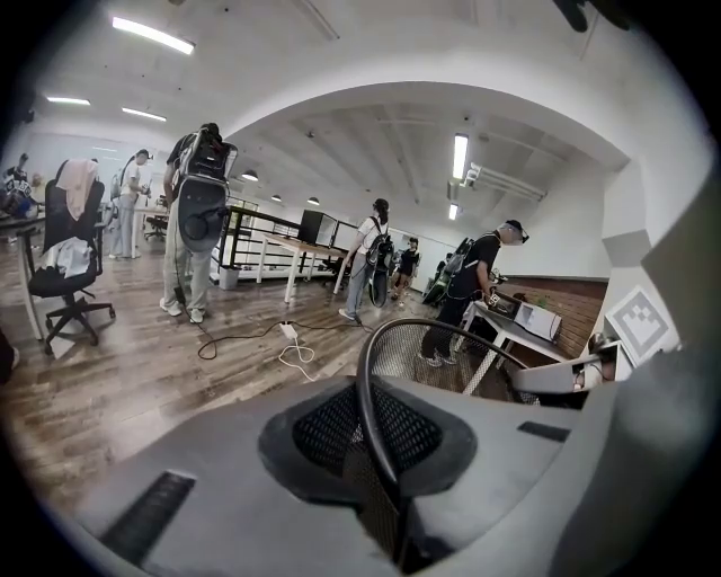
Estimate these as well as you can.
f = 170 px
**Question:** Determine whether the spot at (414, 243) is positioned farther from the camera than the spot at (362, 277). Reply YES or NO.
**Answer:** YES.

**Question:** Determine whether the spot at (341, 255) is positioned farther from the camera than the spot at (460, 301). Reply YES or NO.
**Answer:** YES.

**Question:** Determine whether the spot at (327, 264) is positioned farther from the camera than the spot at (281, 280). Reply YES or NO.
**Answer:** YES.

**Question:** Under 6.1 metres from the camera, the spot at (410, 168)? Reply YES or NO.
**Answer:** YES.

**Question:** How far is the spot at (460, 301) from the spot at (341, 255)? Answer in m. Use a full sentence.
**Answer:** Measured in 3D, the distance from the spot at (460, 301) to the spot at (341, 255) is 1.87 metres.

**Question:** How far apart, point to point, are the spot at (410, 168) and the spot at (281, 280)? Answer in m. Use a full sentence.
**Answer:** The estimated distance from the spot at (281, 280) to the spot at (410, 168) is 4.31 metres.

